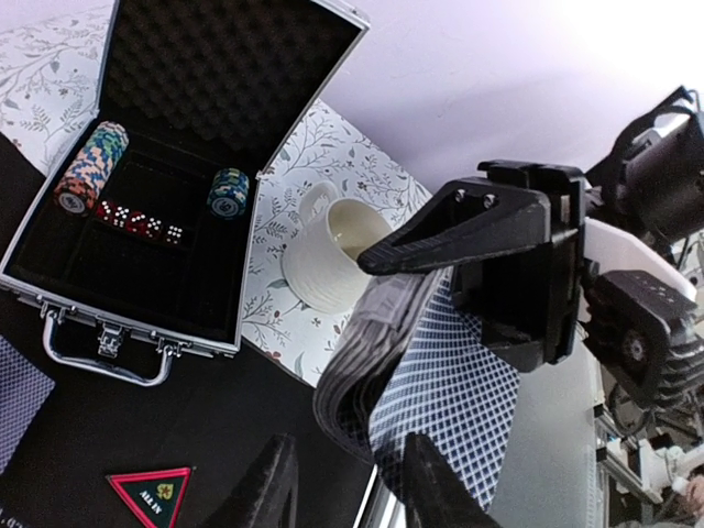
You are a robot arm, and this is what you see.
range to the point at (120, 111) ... 32 centimeters
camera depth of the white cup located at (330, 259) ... 34 centimeters
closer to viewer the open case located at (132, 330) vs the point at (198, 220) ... the open case located at (132, 330)
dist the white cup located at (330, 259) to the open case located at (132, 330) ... 18 centimeters
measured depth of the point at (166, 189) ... 35 centimeters
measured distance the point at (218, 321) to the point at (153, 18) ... 27 centimeters
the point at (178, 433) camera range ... 24 centimeters
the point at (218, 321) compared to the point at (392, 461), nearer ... the point at (392, 461)
